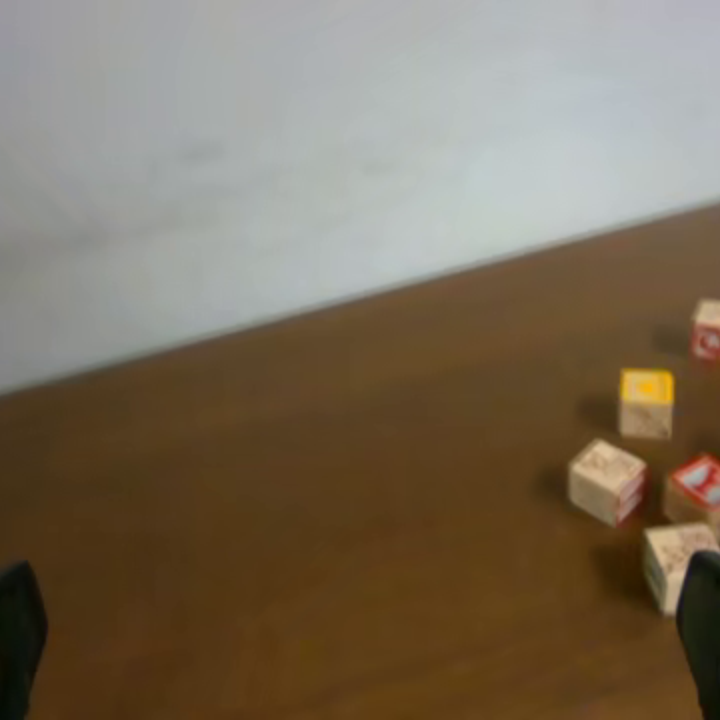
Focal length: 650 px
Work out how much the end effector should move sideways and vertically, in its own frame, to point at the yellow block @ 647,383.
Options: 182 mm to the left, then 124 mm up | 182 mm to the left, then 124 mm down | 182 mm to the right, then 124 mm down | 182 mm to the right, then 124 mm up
182 mm to the right, then 124 mm down
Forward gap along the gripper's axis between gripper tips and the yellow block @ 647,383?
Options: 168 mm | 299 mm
299 mm
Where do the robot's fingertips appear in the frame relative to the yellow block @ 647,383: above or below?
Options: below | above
below
